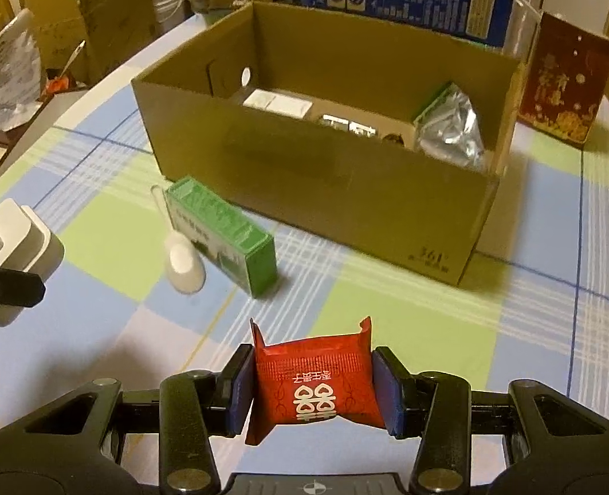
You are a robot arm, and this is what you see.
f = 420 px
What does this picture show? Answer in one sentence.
It shows a gripper holding a small wrapped packet over a table, with an open cardboard box behind it.
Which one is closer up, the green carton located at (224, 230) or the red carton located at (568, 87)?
green carton
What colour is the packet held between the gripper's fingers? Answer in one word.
Red
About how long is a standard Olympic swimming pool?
A standard Olympic swimming pool is 50 metres long.
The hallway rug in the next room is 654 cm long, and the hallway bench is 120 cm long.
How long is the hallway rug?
654 cm
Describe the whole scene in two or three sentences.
A black gripper holds a small packet with Chinese characters on it above a table with a checked cloth. On the table are an open cardboard box with a few items inside, a small carton and a white spoon. More household items are visible around the edges.
